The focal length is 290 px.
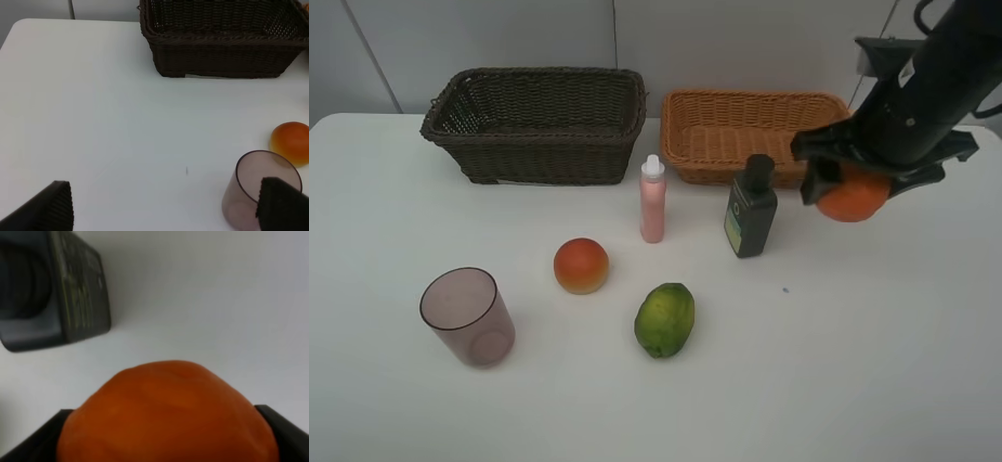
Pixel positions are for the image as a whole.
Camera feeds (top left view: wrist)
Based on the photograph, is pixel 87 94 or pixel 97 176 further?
pixel 87 94

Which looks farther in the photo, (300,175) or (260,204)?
(300,175)

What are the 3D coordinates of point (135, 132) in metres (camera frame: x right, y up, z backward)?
(-0.034, -0.024, -0.458)

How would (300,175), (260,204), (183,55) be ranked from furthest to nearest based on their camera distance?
(183,55) > (300,175) > (260,204)

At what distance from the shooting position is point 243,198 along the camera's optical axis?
303 mm

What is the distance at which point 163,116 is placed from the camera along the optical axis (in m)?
0.482

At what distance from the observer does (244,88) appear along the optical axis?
0.537 meters

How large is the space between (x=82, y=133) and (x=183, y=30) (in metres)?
0.319

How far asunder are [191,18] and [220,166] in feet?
1.099

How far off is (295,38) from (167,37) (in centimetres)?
20.5

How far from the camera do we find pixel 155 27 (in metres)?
0.595

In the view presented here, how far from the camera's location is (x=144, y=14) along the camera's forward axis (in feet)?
1.658

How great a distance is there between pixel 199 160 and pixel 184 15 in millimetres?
328

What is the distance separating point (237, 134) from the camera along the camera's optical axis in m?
0.466

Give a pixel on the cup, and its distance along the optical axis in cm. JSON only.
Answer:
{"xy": [246, 193], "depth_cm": 29.4}

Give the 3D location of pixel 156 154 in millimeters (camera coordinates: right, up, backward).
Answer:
(-1, -55, -434)

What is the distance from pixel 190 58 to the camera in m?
0.500

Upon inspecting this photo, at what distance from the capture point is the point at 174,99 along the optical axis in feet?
1.668
